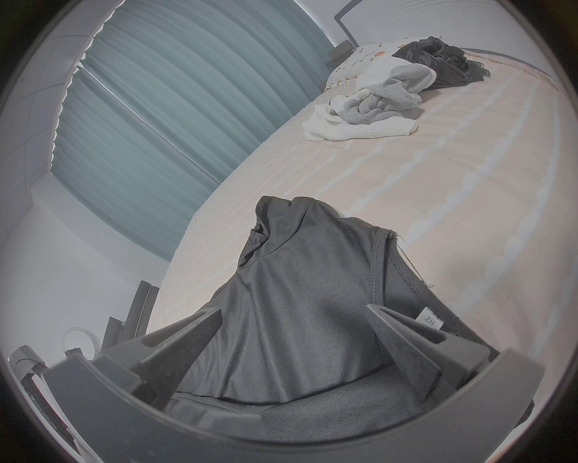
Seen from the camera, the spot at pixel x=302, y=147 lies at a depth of 43.5 cm.
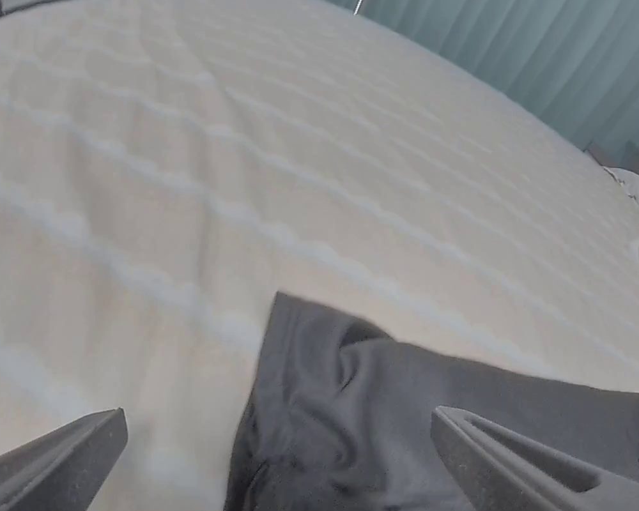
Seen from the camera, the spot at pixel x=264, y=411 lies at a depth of 15.0 cm.
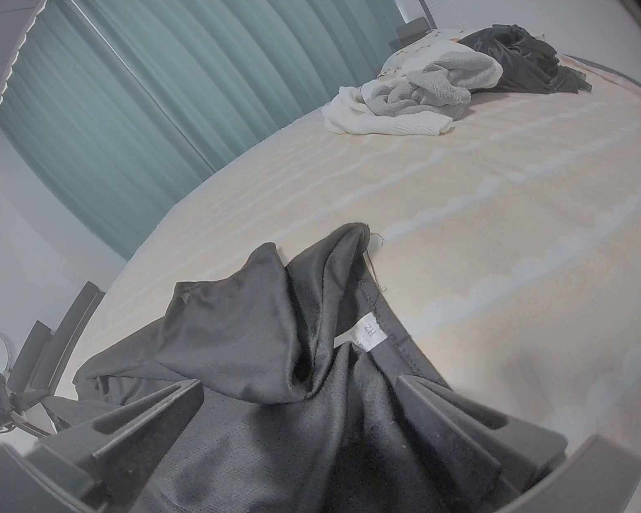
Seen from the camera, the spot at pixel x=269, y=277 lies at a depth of 17.7 cm.
